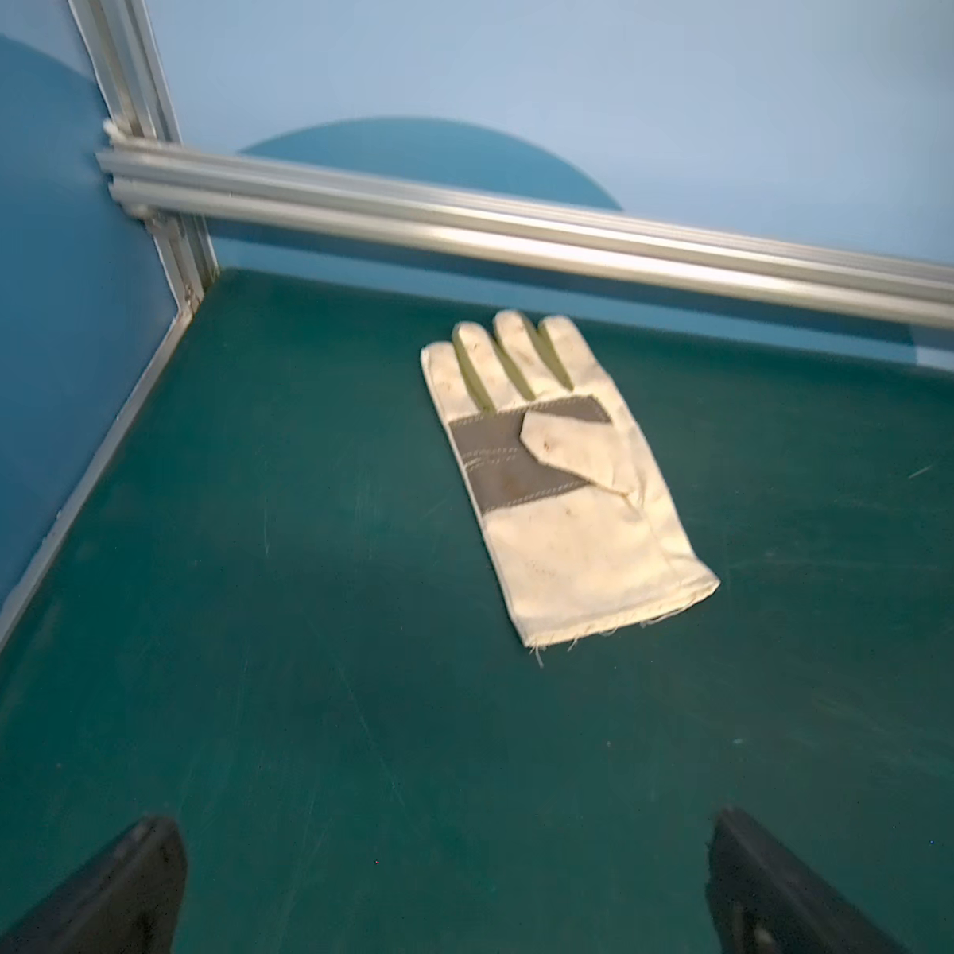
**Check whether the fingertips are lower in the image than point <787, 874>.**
No.

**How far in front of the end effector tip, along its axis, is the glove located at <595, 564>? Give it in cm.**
The gripper's remaining advance to be level with the glove located at <595, 564> is 20.7 cm.

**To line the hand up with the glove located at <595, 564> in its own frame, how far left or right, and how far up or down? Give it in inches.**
To center the glove located at <595, 564> on the tool axis, the gripper moves 3.5 in right and 3.3 in down.

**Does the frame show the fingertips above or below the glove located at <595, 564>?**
The fingertips appear below the glove located at <595, 564> in the frame.

